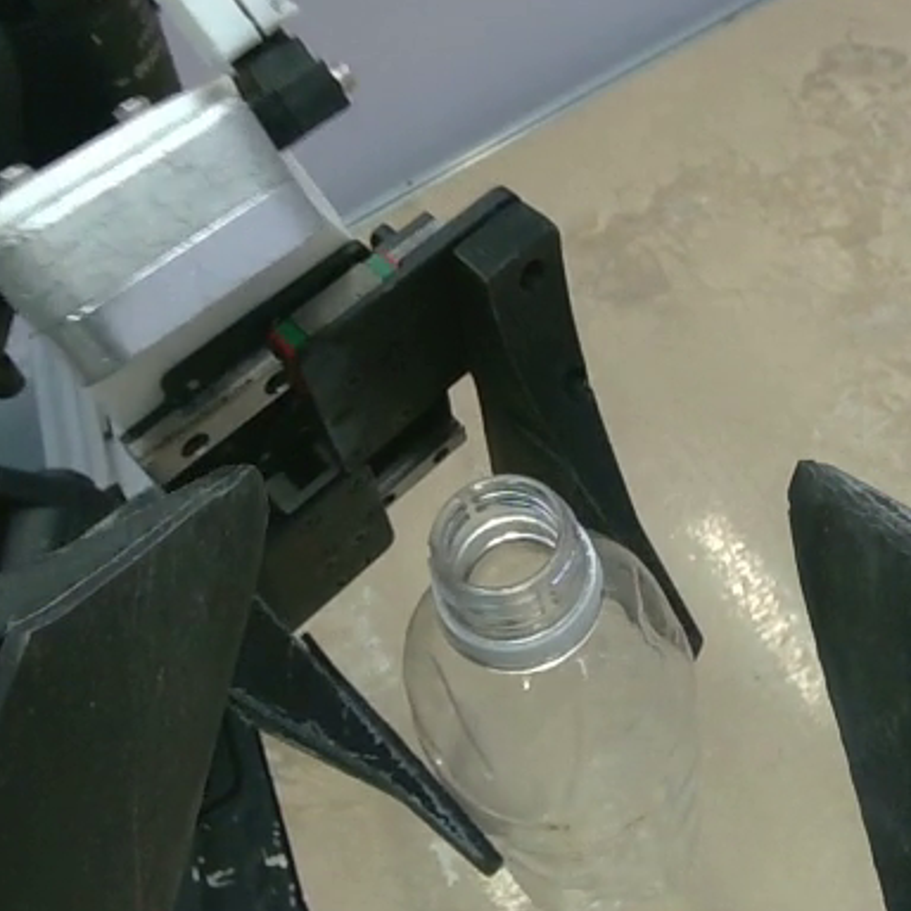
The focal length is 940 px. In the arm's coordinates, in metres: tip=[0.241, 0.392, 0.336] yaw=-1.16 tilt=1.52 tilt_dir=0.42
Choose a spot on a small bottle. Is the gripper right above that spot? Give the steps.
Small bottle: pixel (546, 667)
Spot straight below the gripper: (552, 536)
Error right in the picture ≈ -0.008 m
Error up in the picture ≈ -0.015 m
Picture right, in the arm's axes = (cos(yaw), sin(yaw)) = (cos(-1.16), sin(-1.16)) = (0.399, -0.917)
Picture up, in the arm's axes = (-sin(yaw), cos(yaw)) = (0.917, 0.399)
Move = error right · picture right + error up · picture up = -0.008 · (0.399, -0.917) + (-0.015) · (0.917, 0.399) = (-0.017, 0.001) m
Goal = tip + move = (0.241, 0.392) + (-0.017, 0.001) = (0.224, 0.393) m
Length of the move = √((-0.017)² + 0.001²) = 0.017 m
Lined up (within 0.02 m)? 0.017 < 0.02, so yes
